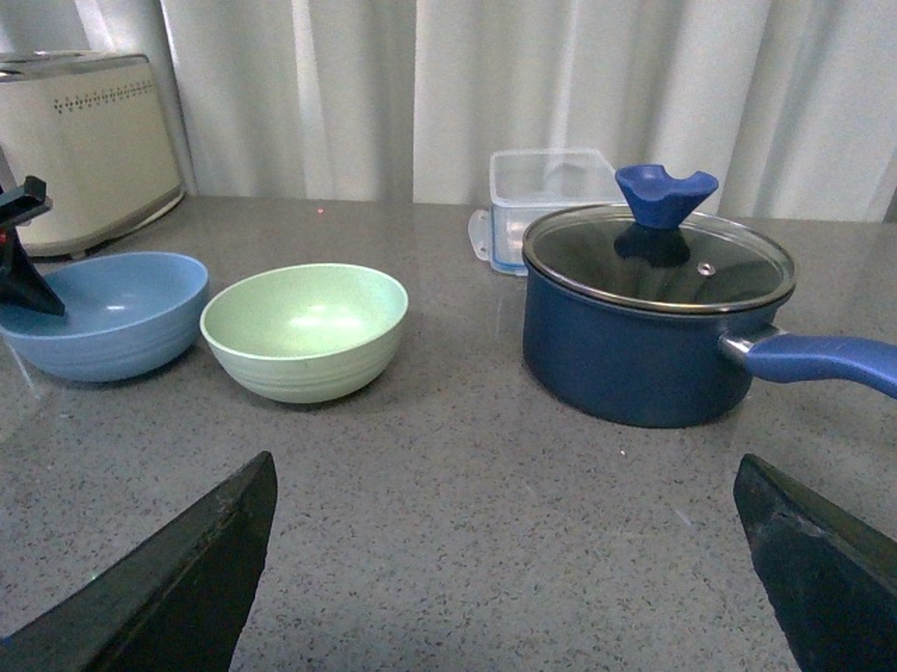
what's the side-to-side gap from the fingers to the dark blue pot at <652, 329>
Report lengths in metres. Should be 0.100 metres right.
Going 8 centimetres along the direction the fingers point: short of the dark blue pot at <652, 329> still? yep
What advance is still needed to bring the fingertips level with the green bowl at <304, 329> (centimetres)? Around 29.0 centimetres to go.
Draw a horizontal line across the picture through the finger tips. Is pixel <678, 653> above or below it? In the picture, pixel <678, 653> is below the finger tips.
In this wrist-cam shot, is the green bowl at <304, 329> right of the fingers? nope
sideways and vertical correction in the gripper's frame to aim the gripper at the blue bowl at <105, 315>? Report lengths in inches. Go 10.8 inches left and 5.0 inches down.
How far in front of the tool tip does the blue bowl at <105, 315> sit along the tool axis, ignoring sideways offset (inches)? About 12.0 inches along the axis.
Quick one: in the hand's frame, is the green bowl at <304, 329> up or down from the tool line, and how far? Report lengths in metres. The gripper should go 0.131 metres down.
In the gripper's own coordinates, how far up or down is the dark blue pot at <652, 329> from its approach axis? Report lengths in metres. It's 0.074 metres down in the gripper's frame.
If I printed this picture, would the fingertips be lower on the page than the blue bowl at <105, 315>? Yep.
